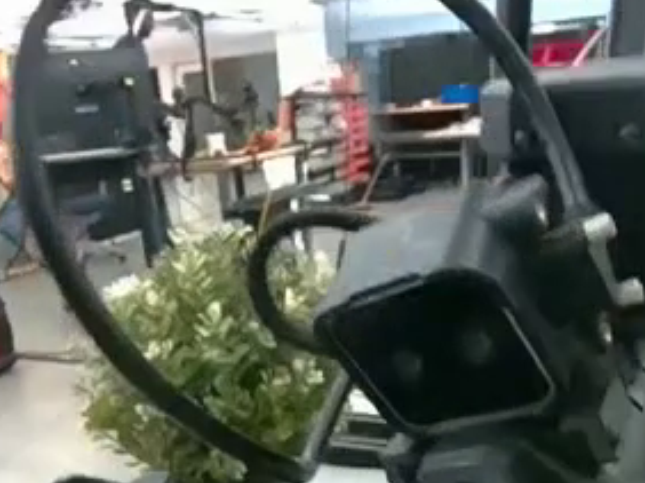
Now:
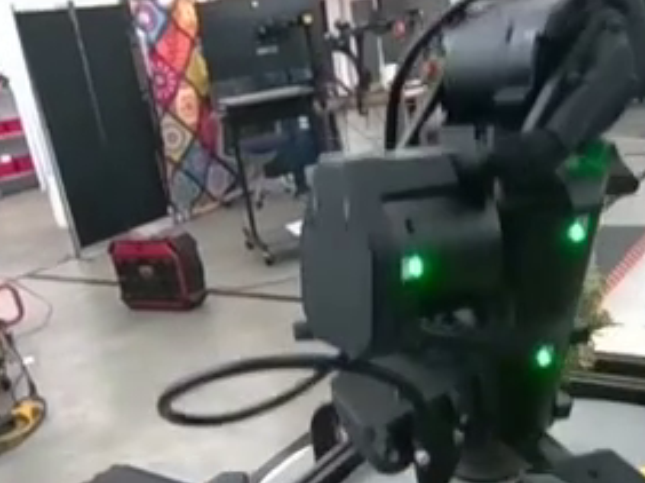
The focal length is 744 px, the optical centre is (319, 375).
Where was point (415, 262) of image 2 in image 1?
moved
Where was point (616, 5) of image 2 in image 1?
moved
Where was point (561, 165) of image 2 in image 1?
moved
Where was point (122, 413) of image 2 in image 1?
out of view
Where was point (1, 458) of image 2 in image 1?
out of view
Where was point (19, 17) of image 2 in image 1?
out of view
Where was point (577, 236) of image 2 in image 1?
moved
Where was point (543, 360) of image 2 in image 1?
moved
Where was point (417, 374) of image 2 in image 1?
moved
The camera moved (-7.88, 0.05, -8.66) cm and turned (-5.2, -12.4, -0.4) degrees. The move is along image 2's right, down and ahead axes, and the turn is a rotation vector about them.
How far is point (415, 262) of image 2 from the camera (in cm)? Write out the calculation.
Same point in image 1: it moved, so can't triangulate
Estimated depth ~ 27.6 cm
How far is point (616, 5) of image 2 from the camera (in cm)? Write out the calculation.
Same point in image 1: it moved, so can't triangulate
Estimated depth ~ 28.0 cm
